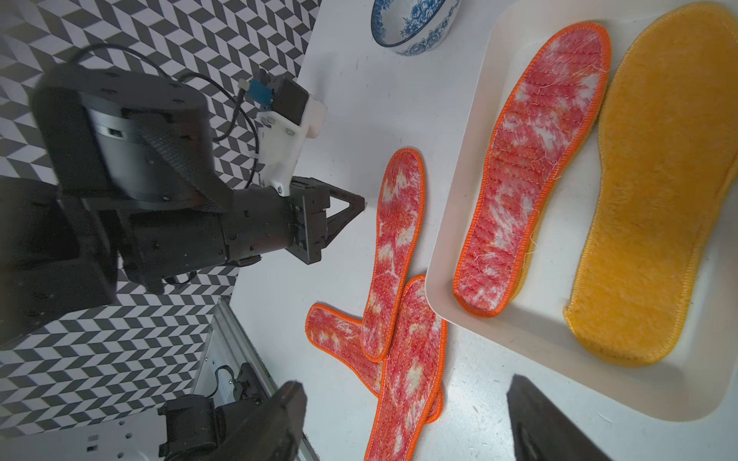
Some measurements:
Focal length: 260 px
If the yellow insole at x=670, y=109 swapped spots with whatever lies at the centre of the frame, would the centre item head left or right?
right
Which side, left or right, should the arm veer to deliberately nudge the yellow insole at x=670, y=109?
right
